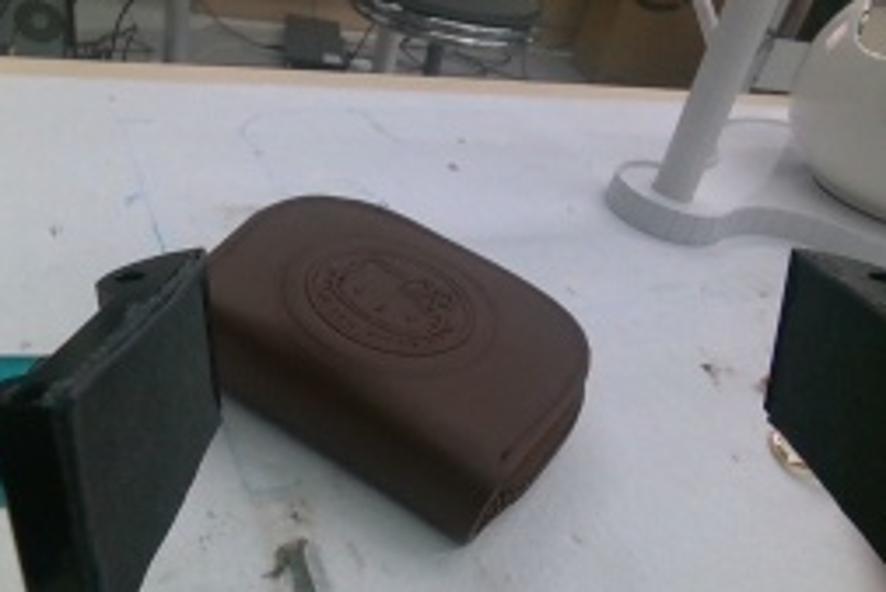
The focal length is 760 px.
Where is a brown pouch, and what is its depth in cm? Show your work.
Pixel: (393, 348)
Endpoints: (228, 242), (553, 450)
Size in the image = sqrt((553 - 228)^2 + (450 - 242)^2) = 386 px
True size ≈ 10.6 cm
Distance = focal length * true size / size in the image = 760 * 10.6 / 386 = 20.9 cm
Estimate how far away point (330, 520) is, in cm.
18.4
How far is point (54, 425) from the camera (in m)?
0.06
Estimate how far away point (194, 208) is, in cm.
28.6
